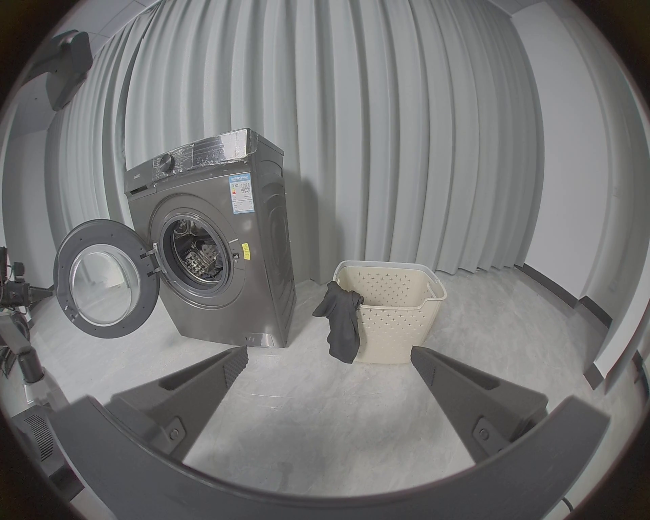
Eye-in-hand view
Operator: Distance of the point at (264, 380) from the lens in cm? No need to be exact.
Robot: The distance between the lens and the point at (264, 380) is 59 cm.
Operator: How far away from the viewer does the point at (349, 312) sit in cm? No need to be exact.
Robot: The point at (349, 312) appears at a camera distance of 50 cm.
Operator: Looking from the camera, how much further away is the point at (486, 235) than the point at (294, 107) in cm? No need to be exact.
Robot: Seen from the camera, the point at (486, 235) lies further off than the point at (294, 107) by about 27 cm.
Operator: When you look at this photo, can you tell me which of the two, the point at (287, 397) or the point at (368, 199), is positioned farther away from the camera that took it?
Robot: Looking at the point at (287, 397) and the point at (368, 199), the one further back is the point at (368, 199).
Operator: Can you estimate how far the point at (486, 235) is from the point at (294, 107) in cm? No need to be exact.
Robot: distance from the point at (294, 107) to the point at (486, 235) is roughly 162 cm
Operator: So how far away from us is the point at (236, 113) in this picture in cm? No need to be exact.
Robot: From the viewpoint of this photo, the point at (236, 113) is 78 cm away.
Operator: What is the distance between the point at (349, 312) and the point at (236, 113), measured point to point in cm? No need to be exact.
Robot: The segment joining the point at (349, 312) and the point at (236, 113) has a length of 121 cm.
